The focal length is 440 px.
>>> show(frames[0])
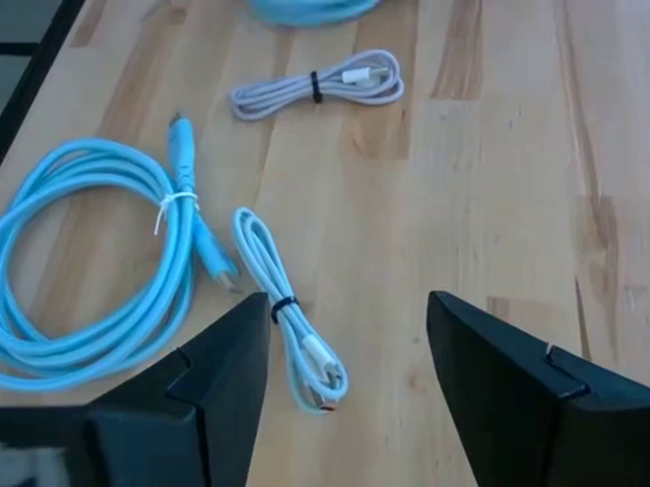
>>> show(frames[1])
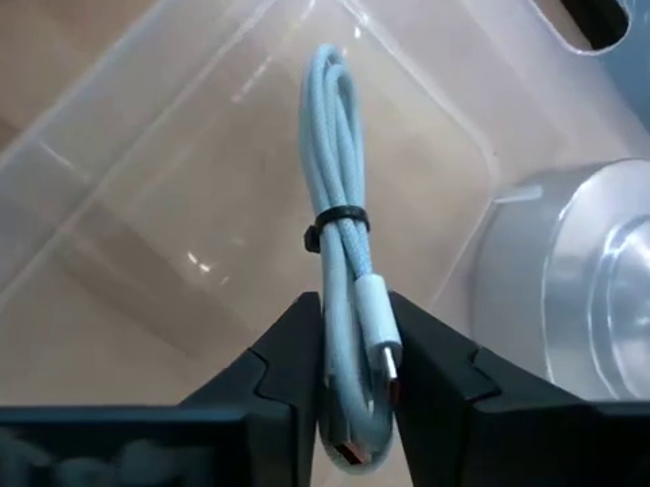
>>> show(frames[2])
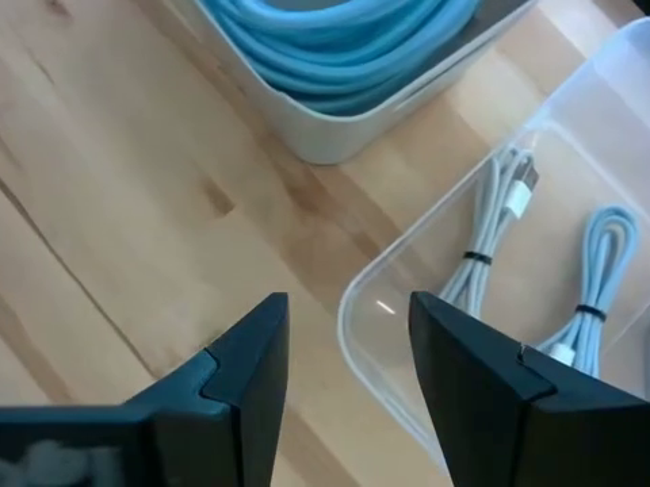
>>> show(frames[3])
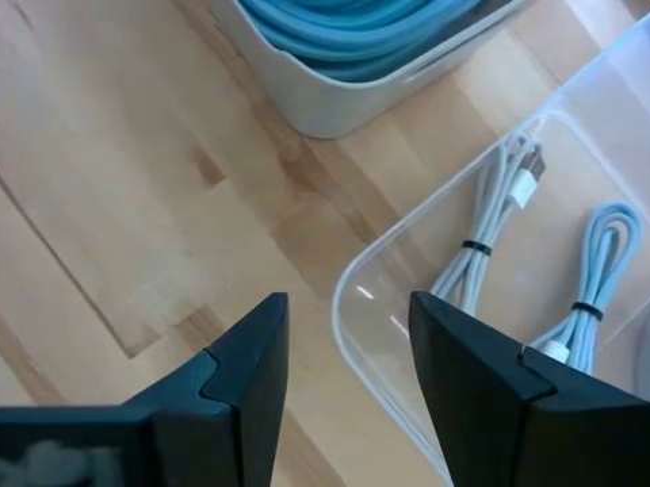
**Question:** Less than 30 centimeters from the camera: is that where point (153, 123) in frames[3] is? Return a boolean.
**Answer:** True

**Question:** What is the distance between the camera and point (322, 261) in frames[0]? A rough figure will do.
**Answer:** 24 centimeters.

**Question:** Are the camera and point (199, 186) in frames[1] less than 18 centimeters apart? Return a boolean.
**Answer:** True

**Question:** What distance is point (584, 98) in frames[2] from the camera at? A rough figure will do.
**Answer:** 26 centimeters.

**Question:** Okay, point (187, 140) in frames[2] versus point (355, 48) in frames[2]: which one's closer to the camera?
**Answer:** Point (355, 48) in frames[2].

